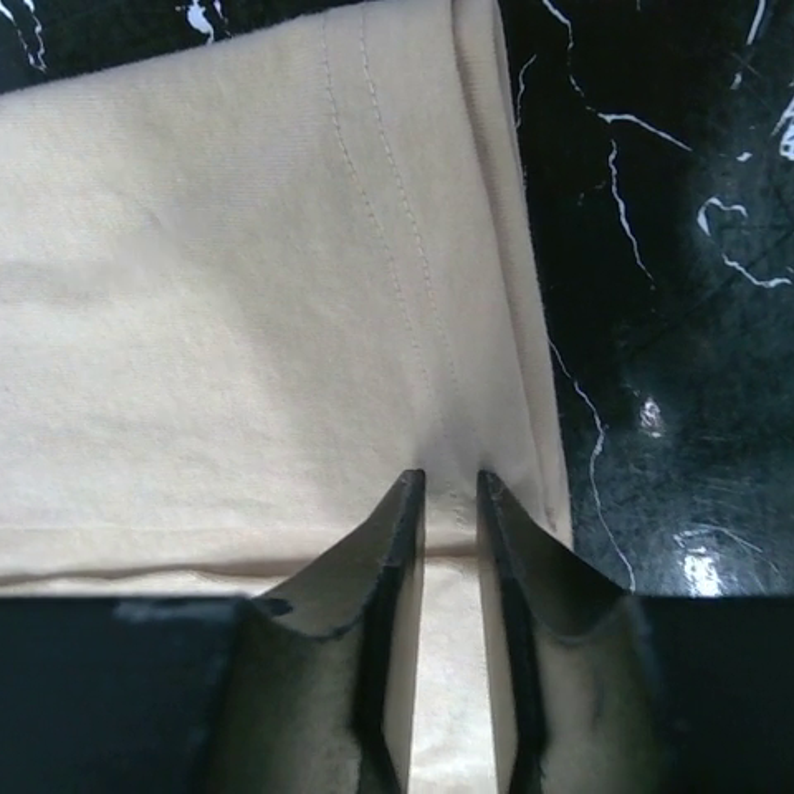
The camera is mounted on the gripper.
Q1. What forward advance puts the fingertips level with the cloth at (230, 288)? Say it as you would aloud.
A1. three centimetres

Q2. Determine whether the cloth at (230, 288) is positioned to the right of the gripper in the frame.
A2. no

